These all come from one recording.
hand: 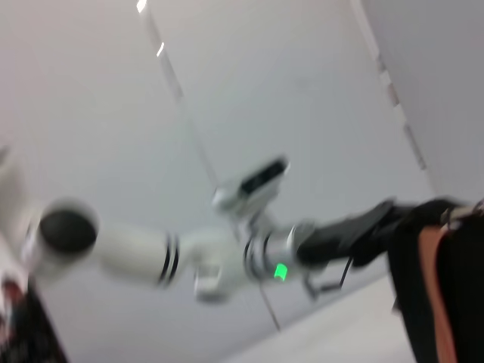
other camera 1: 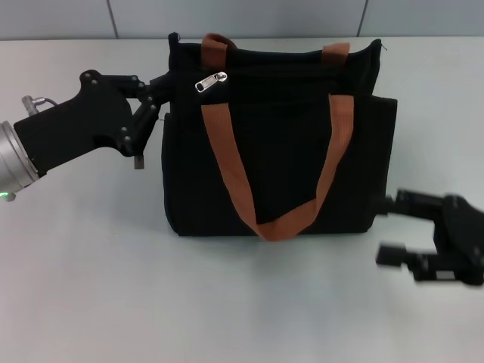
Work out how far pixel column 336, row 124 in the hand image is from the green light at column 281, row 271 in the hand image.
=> distance from pixel column 336, row 124 in the hand image to the green light at column 281, row 271 in the hand image is roughly 0.515 meters
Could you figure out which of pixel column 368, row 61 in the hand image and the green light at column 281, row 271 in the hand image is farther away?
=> For pixel column 368, row 61 in the hand image versus the green light at column 281, row 271 in the hand image, the deeper object is pixel column 368, row 61 in the hand image.
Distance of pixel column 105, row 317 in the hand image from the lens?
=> The estimated depth of pixel column 105, row 317 in the hand image from the camera is 0.881 meters.
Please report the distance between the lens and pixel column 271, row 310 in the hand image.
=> The camera is separated from pixel column 271, row 310 in the hand image by 0.908 meters.
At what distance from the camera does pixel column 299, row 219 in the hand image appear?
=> Seen from the camera, pixel column 299, row 219 in the hand image lies at a depth of 0.920 meters.
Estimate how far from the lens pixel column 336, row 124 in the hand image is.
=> In camera coordinates, pixel column 336, row 124 in the hand image has a depth of 0.936 meters.
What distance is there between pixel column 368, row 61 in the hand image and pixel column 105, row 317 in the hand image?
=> The distance separating pixel column 368, row 61 in the hand image and pixel column 105, row 317 in the hand image is roughly 0.729 meters.
